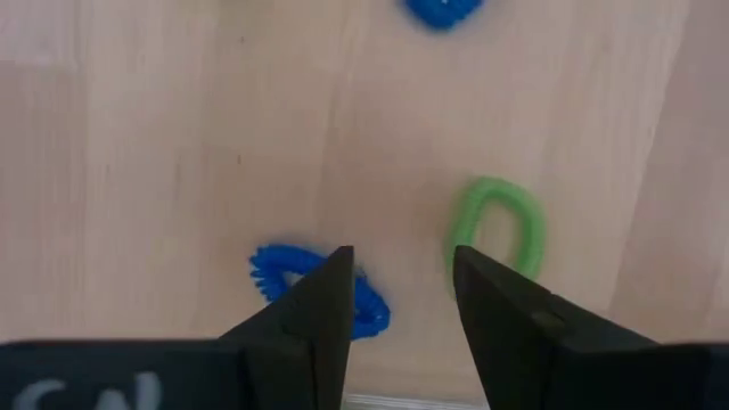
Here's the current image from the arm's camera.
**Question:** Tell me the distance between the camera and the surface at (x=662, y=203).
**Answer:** In this image, the depth of the surface at (x=662, y=203) is roughly 164 mm.

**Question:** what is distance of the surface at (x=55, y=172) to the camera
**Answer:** The surface at (x=55, y=172) is at a depth of 140 mm.

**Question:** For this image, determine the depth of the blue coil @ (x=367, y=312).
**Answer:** The blue coil @ (x=367, y=312) has a depth from the camera of 153 mm.

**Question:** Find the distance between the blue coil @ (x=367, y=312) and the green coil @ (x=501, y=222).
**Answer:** The actual distance between the blue coil @ (x=367, y=312) and the green coil @ (x=501, y=222) is close to 68 mm.

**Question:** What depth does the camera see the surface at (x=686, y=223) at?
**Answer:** Measured from the camera, the surface at (x=686, y=223) is 167 mm away.

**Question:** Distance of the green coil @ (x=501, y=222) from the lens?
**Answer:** From the lens, the green coil @ (x=501, y=222) is about 158 mm away.

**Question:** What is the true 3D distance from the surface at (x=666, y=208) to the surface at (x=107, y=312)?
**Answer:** The vector from the surface at (x=666, y=208) to the surface at (x=107, y=312) has a length of 244 mm.

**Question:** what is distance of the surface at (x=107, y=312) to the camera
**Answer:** The camera is separated from the surface at (x=107, y=312) by 150 mm.

